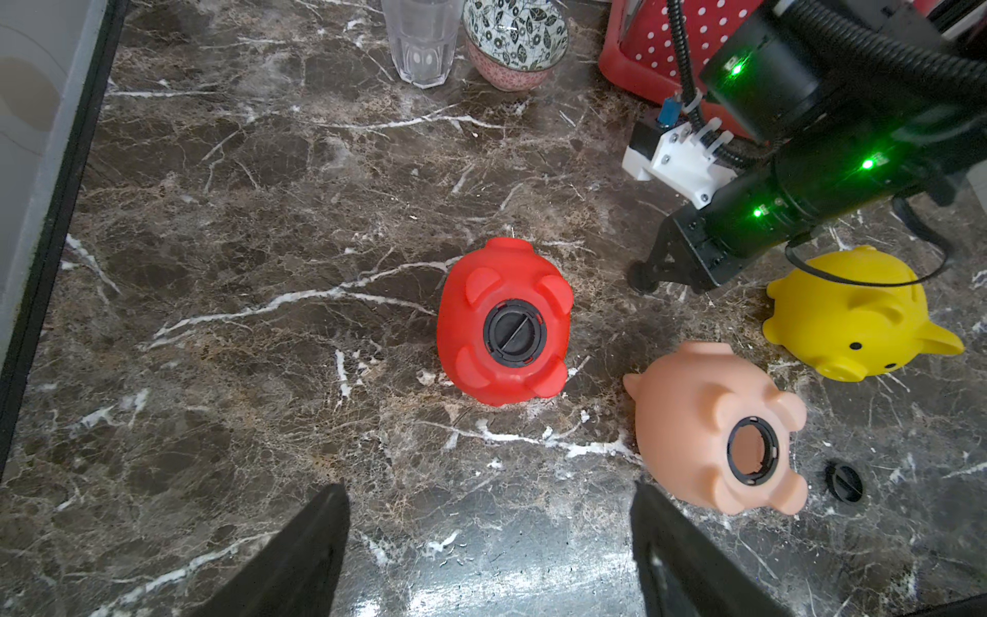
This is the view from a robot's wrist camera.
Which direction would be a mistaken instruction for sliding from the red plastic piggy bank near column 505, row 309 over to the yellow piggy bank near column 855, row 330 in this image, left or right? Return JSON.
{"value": "left"}
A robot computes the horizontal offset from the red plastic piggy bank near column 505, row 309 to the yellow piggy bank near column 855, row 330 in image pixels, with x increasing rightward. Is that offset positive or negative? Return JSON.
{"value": "positive"}
